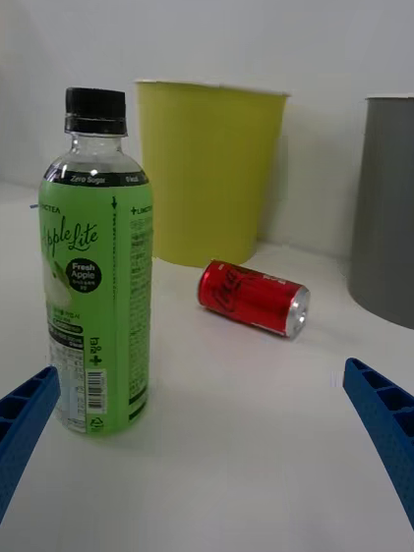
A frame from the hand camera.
| the point at <62, 428> to the point at <111, 240> depth separation (millimeters) | 54 |
| the point at <309, 42> or the point at <131, 184> in front | point at <131, 184> |
| distance from the point at <62, 428> to the green-labelled bottle at pixel <97, 271> (millimeters) | 120 |
| distance the point at <398, 440> to the point at <309, 42> (millimeters) | 564 |
